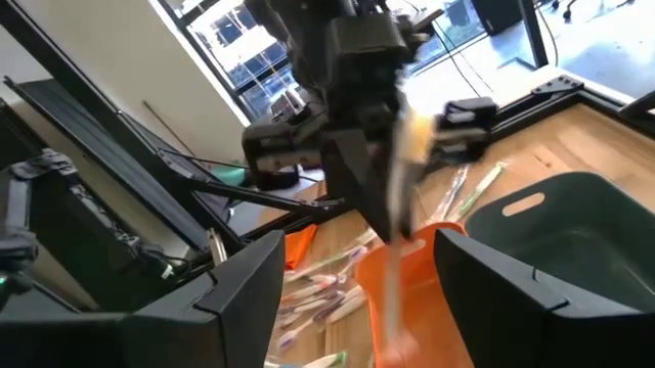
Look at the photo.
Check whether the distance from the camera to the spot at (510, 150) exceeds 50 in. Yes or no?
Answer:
no
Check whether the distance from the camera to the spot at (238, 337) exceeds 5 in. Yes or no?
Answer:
no
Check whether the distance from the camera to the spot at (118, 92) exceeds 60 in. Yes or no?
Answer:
yes
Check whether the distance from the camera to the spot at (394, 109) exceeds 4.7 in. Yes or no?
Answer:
yes
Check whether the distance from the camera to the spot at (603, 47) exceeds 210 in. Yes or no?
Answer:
no
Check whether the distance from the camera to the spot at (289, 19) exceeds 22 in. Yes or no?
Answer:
no
